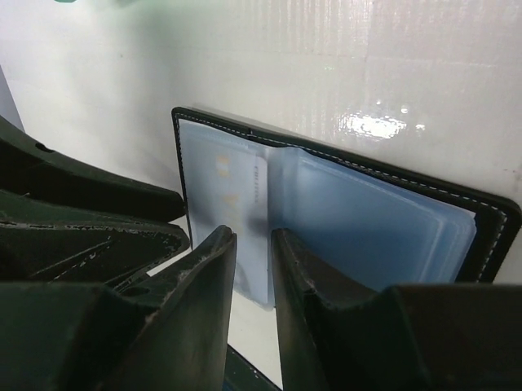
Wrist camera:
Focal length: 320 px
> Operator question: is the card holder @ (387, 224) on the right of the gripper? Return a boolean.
True
